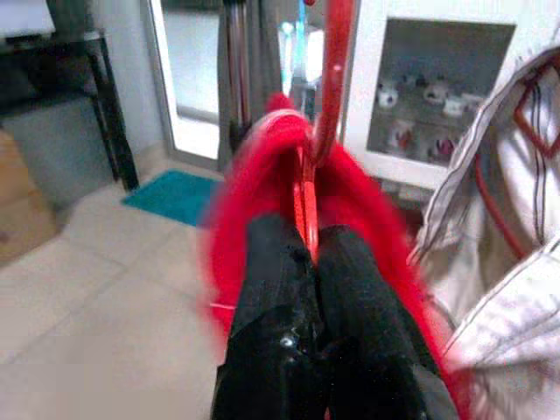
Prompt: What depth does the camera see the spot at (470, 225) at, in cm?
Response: 33.5 centimeters

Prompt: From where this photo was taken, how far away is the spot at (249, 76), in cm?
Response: 126.0 centimeters

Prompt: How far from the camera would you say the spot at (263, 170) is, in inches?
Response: 4.3 inches

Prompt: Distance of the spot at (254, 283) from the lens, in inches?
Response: 2.6 inches

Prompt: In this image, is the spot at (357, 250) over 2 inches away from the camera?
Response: Yes

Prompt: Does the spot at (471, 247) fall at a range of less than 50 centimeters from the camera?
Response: Yes

